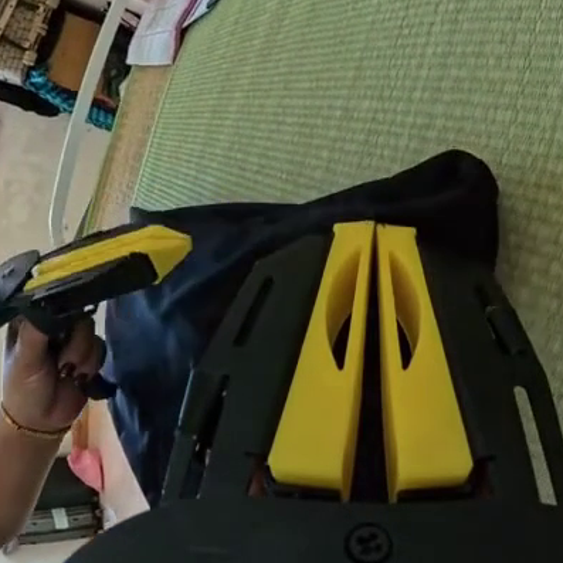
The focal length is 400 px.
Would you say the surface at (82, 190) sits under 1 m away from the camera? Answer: no
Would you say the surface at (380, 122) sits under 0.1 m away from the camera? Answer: no
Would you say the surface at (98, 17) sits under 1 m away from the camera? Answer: no
